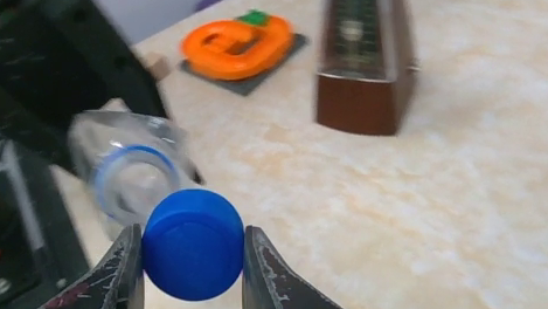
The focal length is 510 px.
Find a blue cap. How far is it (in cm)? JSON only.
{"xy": [192, 235], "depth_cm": 13.3}
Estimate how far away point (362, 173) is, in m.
0.501
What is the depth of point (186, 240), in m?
0.133
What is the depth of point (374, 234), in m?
0.451
